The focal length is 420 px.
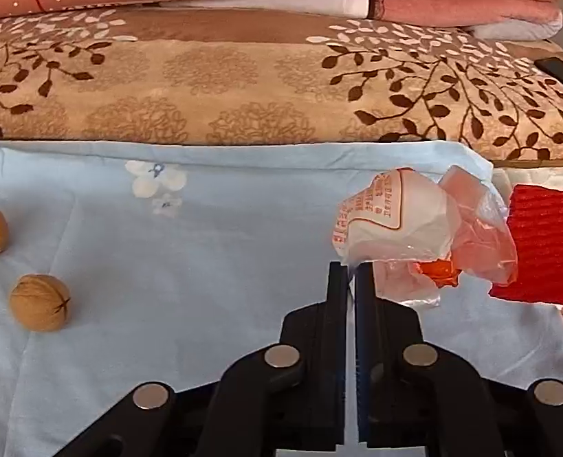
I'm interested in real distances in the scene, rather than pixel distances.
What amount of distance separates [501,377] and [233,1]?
55.7cm

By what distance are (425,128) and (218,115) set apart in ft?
0.693

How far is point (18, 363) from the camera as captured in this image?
0.204 metres

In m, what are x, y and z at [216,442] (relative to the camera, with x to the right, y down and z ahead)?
(-0.012, 0.035, 0.063)

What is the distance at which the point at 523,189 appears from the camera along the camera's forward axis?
19.7 cm

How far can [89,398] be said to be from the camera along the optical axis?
0.199 m

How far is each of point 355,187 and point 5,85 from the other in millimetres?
394

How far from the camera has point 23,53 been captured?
0.425 metres

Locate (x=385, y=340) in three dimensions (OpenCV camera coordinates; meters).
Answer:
(0.022, 0.026, 0.091)

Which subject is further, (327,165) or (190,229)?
(327,165)

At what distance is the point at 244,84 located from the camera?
417 mm

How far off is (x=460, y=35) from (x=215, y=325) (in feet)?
1.971

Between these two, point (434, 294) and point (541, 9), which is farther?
point (541, 9)

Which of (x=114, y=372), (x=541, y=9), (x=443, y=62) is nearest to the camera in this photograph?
(x=114, y=372)

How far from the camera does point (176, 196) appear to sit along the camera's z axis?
1.010ft

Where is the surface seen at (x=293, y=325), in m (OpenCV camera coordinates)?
(0.002, 0.023, 0.099)

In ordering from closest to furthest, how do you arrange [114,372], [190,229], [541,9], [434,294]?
[434,294]
[114,372]
[190,229]
[541,9]

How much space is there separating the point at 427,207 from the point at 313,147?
0.218 metres

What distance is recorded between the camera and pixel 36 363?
20.7cm

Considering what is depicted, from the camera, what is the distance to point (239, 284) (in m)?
0.264

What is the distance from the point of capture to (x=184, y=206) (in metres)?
0.305

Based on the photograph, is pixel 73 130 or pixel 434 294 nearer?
pixel 434 294

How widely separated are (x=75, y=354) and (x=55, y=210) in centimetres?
12.1
